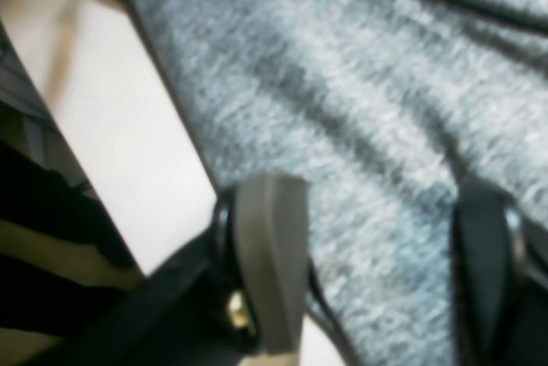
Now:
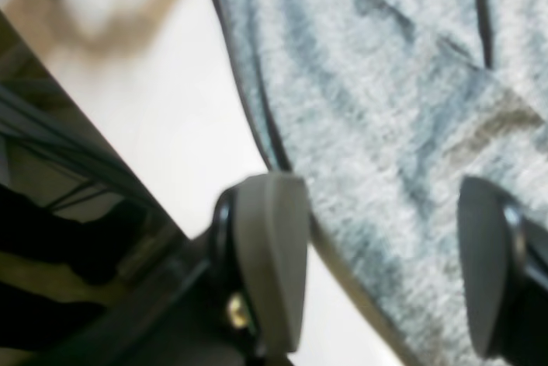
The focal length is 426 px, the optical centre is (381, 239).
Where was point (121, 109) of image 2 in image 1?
[90, 117]
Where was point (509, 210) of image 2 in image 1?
on the gripper
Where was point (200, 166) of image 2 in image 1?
[186, 206]
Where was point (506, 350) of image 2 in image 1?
on the gripper
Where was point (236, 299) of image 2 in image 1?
on the gripper
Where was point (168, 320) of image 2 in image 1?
on the gripper
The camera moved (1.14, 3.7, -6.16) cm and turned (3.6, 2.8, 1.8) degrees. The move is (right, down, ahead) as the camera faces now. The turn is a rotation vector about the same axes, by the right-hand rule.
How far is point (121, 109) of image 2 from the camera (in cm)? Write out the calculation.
In image 1: (90, 117)
Lens distortion: small
Corrected for the turn = (90, 117) rotated by (-3.6, -2.8, -1.8) degrees = (60, 151)
Disparity in x = 60 - 121 = -61 px
Pixels from centre = 60 - 381 = -321 px
Depth = (focal length × move right - pixels from centre × move ahead) / disparity = (426 × 1.14 - (-321) × (-6.16)) / (-61) = (485.64 - 1977.36) / (-61) = -1491.72 / (-61) = 24.5 cm
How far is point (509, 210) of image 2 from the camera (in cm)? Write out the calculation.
In image 1: it moves with the camera, so can't triangulate
Estimated depth ≈ 8.6 cm
